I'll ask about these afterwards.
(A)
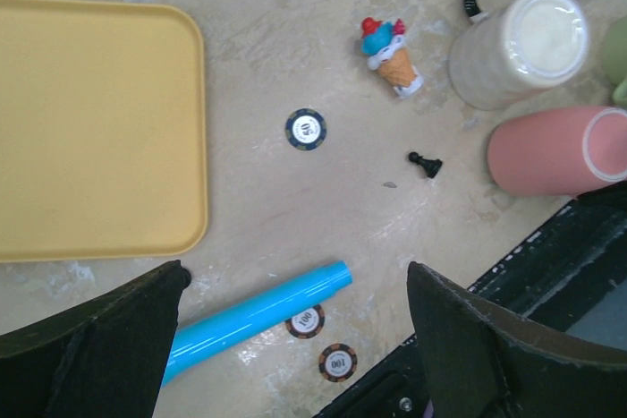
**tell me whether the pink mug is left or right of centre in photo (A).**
right

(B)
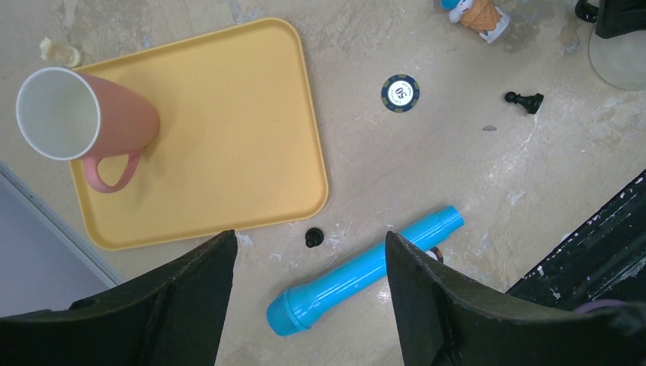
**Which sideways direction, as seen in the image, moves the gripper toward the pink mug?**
left

